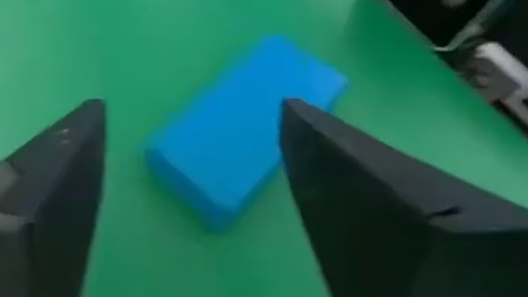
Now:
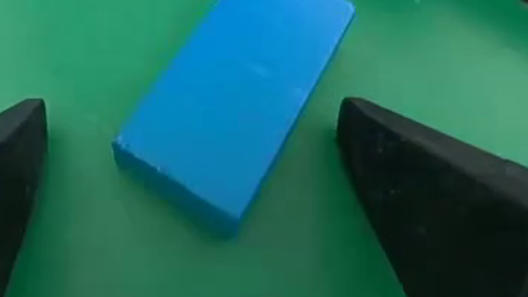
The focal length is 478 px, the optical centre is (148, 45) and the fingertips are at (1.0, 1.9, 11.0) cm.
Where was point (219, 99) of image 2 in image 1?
[230, 129]
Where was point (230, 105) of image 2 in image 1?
[236, 134]
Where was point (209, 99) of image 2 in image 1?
[222, 127]
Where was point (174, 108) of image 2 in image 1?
[194, 128]
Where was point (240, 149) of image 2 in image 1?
[239, 165]
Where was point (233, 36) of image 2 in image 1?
[248, 86]
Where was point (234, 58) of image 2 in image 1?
[246, 102]
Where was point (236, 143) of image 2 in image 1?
[236, 161]
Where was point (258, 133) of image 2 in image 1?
[253, 157]
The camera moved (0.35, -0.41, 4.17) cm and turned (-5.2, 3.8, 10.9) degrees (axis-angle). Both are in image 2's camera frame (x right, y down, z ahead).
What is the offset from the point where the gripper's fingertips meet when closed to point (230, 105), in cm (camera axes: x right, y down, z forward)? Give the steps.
Match in image 1: (236, 134)
Lens distortion: small
Corrected for the turn = (236, 134) rotated by (5.2, -3.8, -10.9) degrees = (214, 74)
Disparity in y = 74 − 105 = -31 px
Pixels from centre = 74 − 45 = 29 px
Depth = (focal length × move down − pixels from centre × move ahead) ÷ disparity = (478 × (-0.41) − 29 × 4.17) ÷ (-31) = (-195.98 − 120.93) ÷ (-31) = -316.91 ÷ (-31) = 10.2 cm
Right of the camera = (x − centre x) × depth ÷ focal length = (230 − 148) × 10.2 ÷ 478 = 1.7 cm
Down from the camera = (y − centre y) × depth ÷ focal length = (105 − 45) × 10.2 ÷ 478 = 1.3 cm
From the fingertips = (right, down, depth) − fingertips = (1.7, 1.3, 10.2) − (1.0, 1.9, 11.0) = (0.7, -0.6, -0.8) cm
Between the fingers? yes
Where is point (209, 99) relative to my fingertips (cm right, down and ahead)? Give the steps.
Match in image 1: (222, 127)
Lens distortion: small
Corrected for the turn = (222, 127) rotated by (5.2, -3.8, -10.9) degrees = (199, 70)
Disparity in y = 70 − 99 = -29 px
Pixels from centre = 70 − 45 = 25 px
Depth = (focal length × move down − pixels from centre × move ahead) ÷ disparity = (478 × (-0.41) − 25 × 4.17) ÷ (-29) = (-195.98 − 104.25) ÷ (-29) = -300.23 ÷ (-29) = 10.4 cm
Right of the camera = (x − centre x) × depth ÷ focal length = (209 − 148) × 10.4 ÷ 478 = 1.3 cm
Down from the camera = (y − centre y) × depth ÷ focal length = (99 − 45) × 10.4 ÷ 478 = 1.2 cm
From the fingertips = (right, down, depth) − fingertips = (1.3, 1.2, 10.4) − (1.0, 1.9, 11.0) = (0.3, -0.7, -0.6) cm
Between the fingers? yes
